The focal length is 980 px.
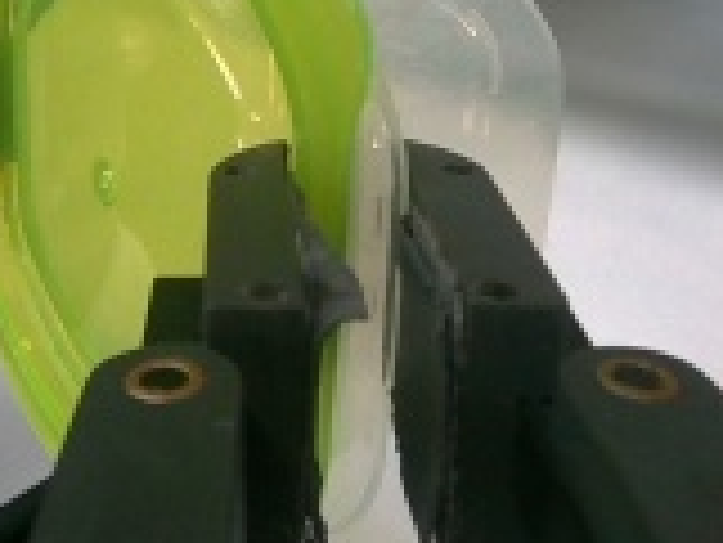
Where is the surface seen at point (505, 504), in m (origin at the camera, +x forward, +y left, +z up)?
(0.081, -0.011, -0.018)

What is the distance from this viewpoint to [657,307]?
0.228 meters

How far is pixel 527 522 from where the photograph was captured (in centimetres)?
8.0

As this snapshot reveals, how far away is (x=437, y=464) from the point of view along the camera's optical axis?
0.263 feet

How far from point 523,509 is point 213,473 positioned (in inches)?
1.14

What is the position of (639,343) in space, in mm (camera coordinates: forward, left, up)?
(226, -61, -15)

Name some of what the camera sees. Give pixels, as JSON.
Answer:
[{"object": "green lid", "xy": [127, 83]}]

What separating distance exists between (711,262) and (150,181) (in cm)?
13.6

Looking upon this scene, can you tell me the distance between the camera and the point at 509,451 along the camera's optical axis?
80 mm

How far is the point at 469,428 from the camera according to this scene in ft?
0.260

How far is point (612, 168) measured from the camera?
0.252 metres

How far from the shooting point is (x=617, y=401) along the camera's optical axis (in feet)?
0.238

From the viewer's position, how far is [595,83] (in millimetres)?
268
